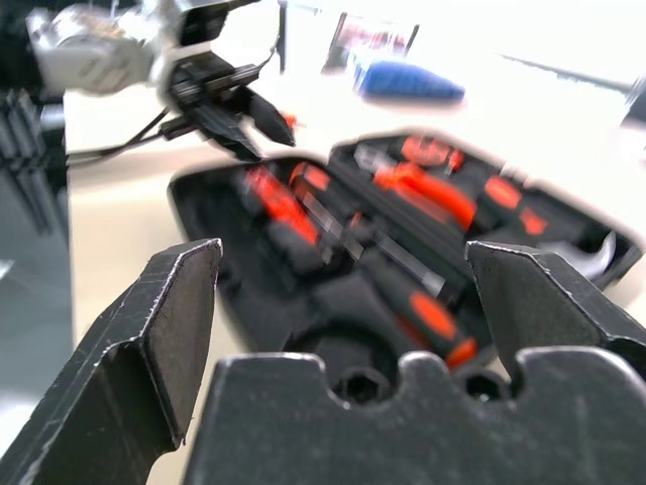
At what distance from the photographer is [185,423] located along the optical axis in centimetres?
6.9

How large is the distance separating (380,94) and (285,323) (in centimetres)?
50.1

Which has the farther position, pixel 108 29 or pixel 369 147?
pixel 369 147

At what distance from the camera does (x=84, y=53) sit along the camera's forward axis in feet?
0.96

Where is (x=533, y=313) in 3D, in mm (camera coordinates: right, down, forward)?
(40, 13, 73)

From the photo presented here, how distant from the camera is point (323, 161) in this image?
1.182 ft

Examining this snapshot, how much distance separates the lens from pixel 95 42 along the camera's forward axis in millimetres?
292

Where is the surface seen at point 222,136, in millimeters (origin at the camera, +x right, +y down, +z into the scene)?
(-74, -80, 307)

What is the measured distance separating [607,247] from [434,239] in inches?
4.91

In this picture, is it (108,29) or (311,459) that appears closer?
(311,459)

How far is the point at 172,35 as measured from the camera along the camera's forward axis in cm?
29.2

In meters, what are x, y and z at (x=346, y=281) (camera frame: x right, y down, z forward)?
(0.017, 0.024, 0.241)

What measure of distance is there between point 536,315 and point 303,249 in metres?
0.20

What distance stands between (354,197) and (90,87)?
0.749ft

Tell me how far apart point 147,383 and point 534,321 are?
6.8 cm

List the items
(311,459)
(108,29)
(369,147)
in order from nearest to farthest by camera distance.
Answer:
(311,459) → (108,29) → (369,147)

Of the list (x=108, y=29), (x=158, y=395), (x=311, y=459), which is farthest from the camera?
(x=108, y=29)

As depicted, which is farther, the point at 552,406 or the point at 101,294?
the point at 101,294

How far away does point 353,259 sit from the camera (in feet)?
0.87

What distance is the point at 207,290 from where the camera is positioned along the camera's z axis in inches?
3.61

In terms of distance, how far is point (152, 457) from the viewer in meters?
0.06

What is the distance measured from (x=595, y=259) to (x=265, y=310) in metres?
0.23

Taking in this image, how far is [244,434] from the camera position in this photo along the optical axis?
0.04 m
